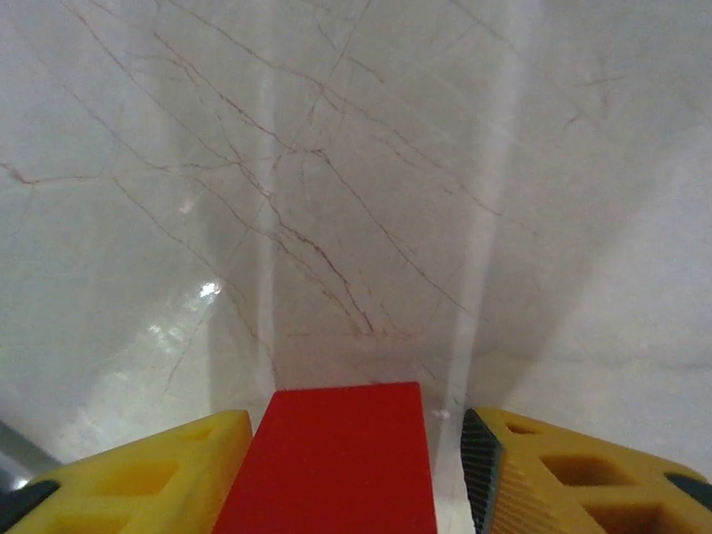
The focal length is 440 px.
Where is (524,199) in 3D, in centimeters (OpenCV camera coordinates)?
(3.2, -1.3, 8.0)

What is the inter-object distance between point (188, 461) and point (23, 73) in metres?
0.077

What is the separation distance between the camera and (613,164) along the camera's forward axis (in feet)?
0.253

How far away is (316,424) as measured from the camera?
0.081 m

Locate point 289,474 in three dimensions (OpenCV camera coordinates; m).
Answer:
(-0.010, 0.033, 0.069)

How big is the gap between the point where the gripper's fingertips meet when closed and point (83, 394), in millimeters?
64

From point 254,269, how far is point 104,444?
60 mm

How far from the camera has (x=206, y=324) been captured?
0.093 metres

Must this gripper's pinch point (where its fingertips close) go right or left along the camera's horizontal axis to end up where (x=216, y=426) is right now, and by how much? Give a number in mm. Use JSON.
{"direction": "left", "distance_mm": 26}

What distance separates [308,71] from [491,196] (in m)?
0.040

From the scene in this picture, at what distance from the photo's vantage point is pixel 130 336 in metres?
0.095

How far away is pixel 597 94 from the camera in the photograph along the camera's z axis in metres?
0.074

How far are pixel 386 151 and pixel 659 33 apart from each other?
0.048 metres

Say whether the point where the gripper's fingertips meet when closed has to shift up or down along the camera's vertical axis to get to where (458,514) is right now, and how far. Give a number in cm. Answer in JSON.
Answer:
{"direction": "down", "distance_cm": 2.3}

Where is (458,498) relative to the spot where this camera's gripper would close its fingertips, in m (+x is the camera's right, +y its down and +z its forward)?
(0.023, 0.018, 0.008)

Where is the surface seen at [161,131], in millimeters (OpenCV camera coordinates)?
(-36, -26, 82)

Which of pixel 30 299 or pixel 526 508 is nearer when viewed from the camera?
pixel 526 508

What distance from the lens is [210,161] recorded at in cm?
8.3

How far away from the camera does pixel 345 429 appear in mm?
78

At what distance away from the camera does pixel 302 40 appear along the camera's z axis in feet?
0.248

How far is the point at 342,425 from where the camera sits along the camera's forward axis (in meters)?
0.080

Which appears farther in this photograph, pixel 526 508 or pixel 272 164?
pixel 272 164

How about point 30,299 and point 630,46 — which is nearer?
point 630,46

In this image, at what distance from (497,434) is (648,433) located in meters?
0.041

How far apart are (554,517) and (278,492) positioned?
0.038m
